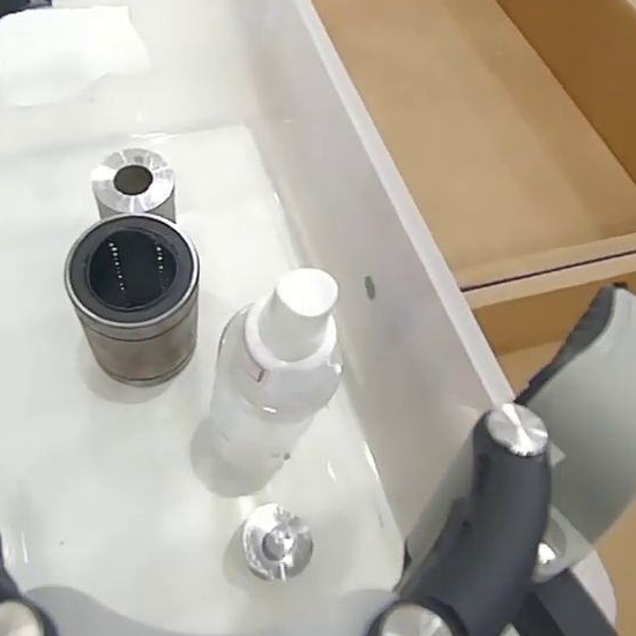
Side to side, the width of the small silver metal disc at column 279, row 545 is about 0.030 meters.
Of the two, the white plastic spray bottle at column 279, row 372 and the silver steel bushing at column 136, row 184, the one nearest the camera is the white plastic spray bottle.
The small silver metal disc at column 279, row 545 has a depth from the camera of 0.230 meters.
